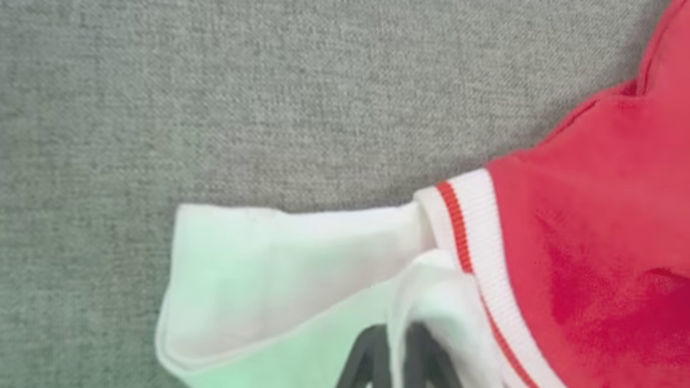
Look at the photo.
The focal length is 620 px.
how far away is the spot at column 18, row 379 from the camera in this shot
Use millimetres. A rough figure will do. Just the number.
111
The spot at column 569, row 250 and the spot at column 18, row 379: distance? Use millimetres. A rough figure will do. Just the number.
110
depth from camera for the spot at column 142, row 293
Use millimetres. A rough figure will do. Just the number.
118
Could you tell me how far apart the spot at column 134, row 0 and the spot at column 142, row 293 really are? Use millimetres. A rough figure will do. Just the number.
60
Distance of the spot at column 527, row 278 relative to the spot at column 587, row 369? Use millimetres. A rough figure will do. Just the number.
24
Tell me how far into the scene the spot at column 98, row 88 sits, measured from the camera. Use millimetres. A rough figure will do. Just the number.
125
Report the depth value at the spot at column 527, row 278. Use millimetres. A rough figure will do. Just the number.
124
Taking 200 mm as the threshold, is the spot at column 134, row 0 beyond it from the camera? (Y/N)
N
